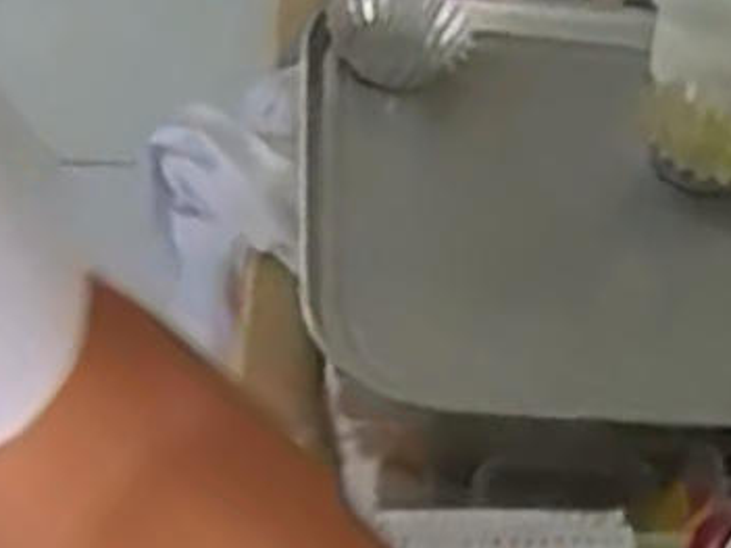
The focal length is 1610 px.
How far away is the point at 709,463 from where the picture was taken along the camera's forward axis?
105.1 centimetres

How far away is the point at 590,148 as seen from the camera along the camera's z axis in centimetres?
101.1

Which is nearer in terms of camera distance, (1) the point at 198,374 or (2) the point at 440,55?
(1) the point at 198,374

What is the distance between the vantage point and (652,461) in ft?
3.522

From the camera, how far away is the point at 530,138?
1.021 metres

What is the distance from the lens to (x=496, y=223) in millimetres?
1009

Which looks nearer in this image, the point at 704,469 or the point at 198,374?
the point at 198,374

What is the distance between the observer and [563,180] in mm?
1002

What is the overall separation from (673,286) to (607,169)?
0.311 ft

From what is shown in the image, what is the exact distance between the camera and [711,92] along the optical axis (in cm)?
106.3

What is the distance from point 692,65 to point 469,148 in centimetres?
16.7

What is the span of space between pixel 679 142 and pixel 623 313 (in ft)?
0.577

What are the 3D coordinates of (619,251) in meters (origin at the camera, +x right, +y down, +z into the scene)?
(0.154, -0.014, 0.976)

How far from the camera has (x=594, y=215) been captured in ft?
3.256

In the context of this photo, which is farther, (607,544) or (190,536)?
(607,544)

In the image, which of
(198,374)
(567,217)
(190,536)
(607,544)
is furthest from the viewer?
(567,217)

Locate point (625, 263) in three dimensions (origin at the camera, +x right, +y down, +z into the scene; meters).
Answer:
(0.157, -0.006, 0.969)

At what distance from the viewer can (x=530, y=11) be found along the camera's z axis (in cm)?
107.8

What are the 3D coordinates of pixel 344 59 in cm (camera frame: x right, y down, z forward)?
(-1.3, -13.9, 105.6)

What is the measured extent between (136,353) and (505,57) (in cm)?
73.7

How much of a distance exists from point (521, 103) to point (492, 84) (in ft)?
0.098

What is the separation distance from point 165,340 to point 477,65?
0.722 meters

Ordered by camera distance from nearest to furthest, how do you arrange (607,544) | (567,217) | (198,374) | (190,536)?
(190,536) < (198,374) < (607,544) < (567,217)
